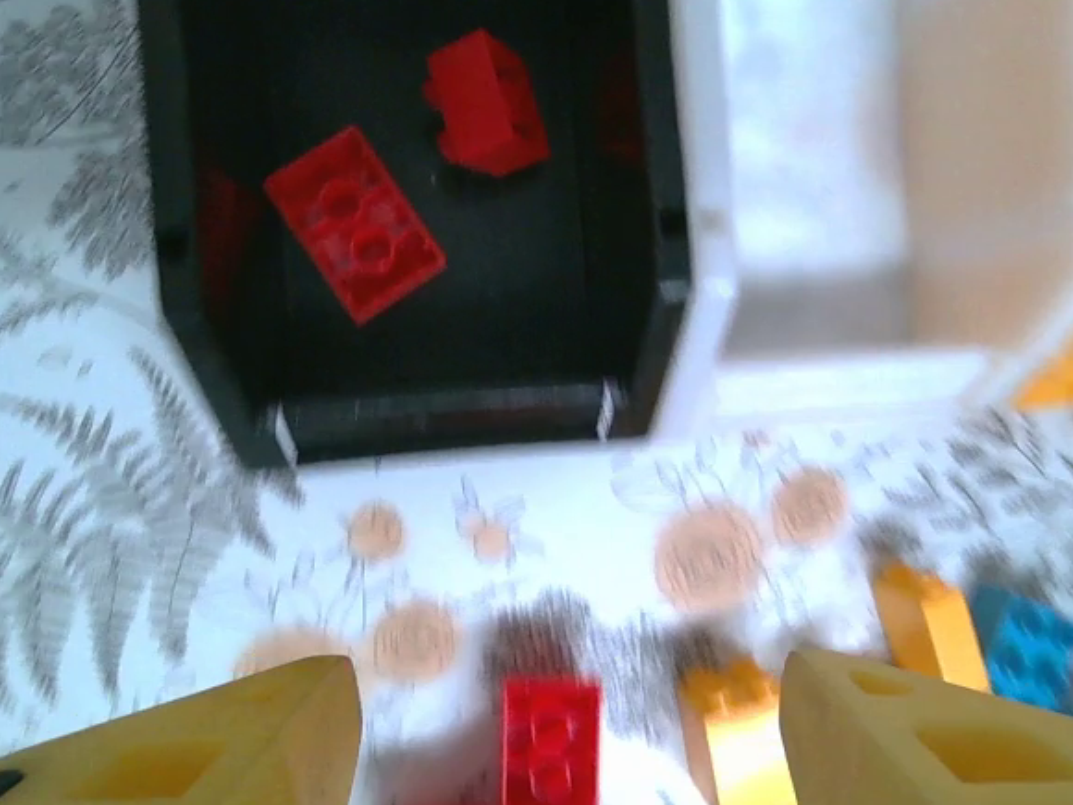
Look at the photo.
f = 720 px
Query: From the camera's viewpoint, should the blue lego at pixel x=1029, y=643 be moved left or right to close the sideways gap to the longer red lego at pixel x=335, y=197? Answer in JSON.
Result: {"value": "left"}
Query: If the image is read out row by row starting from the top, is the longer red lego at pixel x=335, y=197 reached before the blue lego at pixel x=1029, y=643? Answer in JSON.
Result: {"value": "yes"}
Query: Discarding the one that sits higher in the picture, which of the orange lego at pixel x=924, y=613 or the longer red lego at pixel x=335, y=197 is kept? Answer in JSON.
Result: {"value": "the orange lego"}
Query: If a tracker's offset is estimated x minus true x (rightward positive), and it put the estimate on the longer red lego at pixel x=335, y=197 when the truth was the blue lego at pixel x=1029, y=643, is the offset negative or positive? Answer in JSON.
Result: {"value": "negative"}
